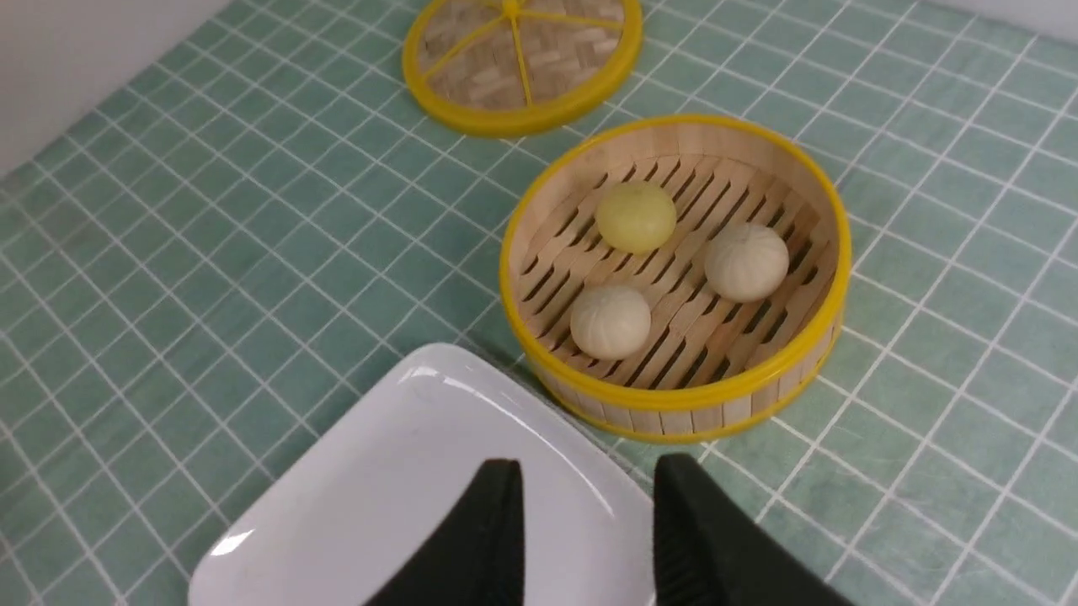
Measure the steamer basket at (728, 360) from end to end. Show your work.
True size ≈ 22.1 cm
Edges: (499, 279), (848, 279)
Size in the image = 848 − 499 = 349 px
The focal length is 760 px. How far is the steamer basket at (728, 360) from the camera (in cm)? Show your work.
Depth = focal length × true size ÷ size in the image = 760 × 22.1 ÷ 349 = 48.1 cm
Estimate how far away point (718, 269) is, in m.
0.501
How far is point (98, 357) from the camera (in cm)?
64.1
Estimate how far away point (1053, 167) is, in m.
0.555
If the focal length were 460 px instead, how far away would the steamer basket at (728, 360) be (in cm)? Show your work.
Depth = focal length × true size ÷ size in the image = 460 × 22.1 ÷ 349 = 29.1 cm
